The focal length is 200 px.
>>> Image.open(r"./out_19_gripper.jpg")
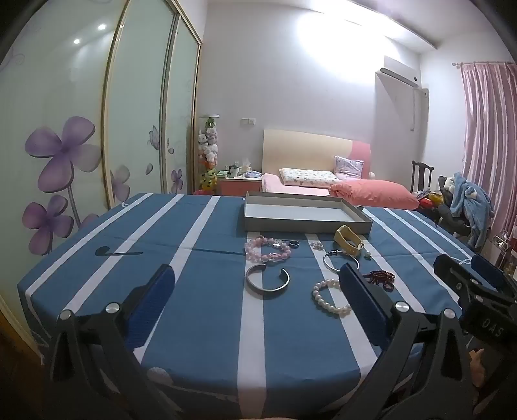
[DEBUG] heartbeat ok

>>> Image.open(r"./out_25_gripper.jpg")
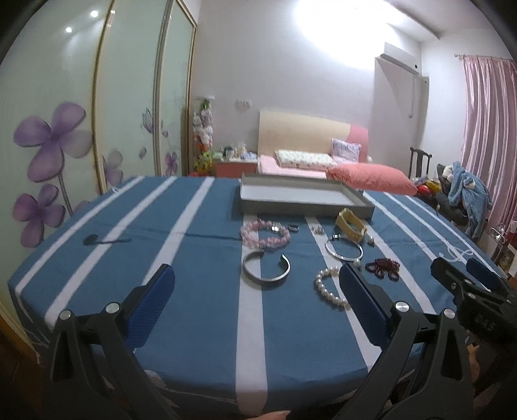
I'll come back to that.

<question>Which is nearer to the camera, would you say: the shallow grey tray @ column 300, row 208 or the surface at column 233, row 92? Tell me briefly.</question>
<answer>The shallow grey tray @ column 300, row 208 is closest.</answer>
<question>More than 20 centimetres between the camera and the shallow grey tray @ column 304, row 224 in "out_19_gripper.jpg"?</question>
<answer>Yes.</answer>
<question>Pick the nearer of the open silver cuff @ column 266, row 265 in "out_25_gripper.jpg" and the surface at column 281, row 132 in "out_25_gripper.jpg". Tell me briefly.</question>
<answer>That's the open silver cuff @ column 266, row 265 in "out_25_gripper.jpg".</answer>
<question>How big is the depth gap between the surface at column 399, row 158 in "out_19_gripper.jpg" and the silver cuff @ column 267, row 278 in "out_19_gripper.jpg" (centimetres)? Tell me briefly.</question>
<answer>That's about 212.4 centimetres.</answer>
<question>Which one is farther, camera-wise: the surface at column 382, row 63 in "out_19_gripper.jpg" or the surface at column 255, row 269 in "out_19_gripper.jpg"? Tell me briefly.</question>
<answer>The surface at column 382, row 63 in "out_19_gripper.jpg" lies farther out.</answer>
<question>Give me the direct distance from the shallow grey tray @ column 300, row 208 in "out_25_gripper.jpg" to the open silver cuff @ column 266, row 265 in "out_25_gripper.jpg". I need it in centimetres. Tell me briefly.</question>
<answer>About 18.0 centimetres.</answer>
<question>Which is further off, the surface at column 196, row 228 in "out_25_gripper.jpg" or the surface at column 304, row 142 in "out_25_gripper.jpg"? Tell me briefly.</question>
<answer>The surface at column 304, row 142 in "out_25_gripper.jpg", it's more distant.</answer>
